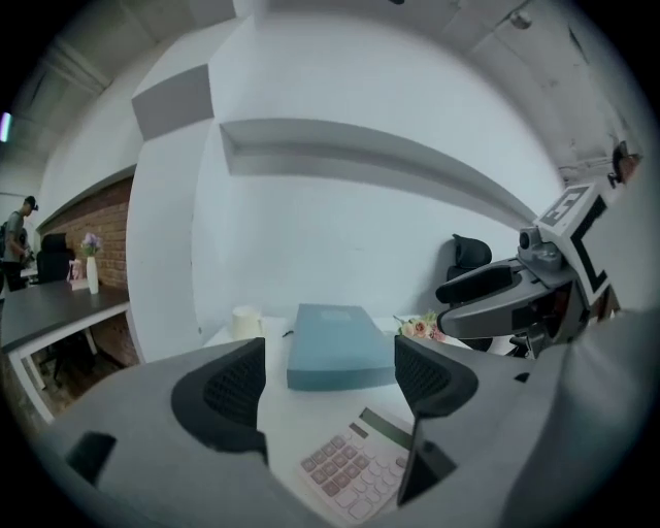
### I'd like the distance from the camera to the spot at pixel [437, 228]. Answer in centimeters. Answer in a sentence.
The camera is separated from the spot at pixel [437, 228] by 68.4cm.

### How far would I have to move to get from the spot at pixel [285, 304] to the spot at pixel [383, 251] in a straight line? Answer in centimeters. Answer in a sentence.
The spot at pixel [285, 304] and the spot at pixel [383, 251] sit about 48.6cm from each other.

### Please tell me whether the spot at pixel [206, 296] or the spot at pixel [285, 304] is farther from the camera. Answer in a sentence.
Of the spot at pixel [206, 296] and the spot at pixel [285, 304], the one with the larger depth is the spot at pixel [285, 304].

### For this image, is the camera closer to the spot at pixel [422, 230] or not, when compared with the spot at pixel [276, 158]?
No

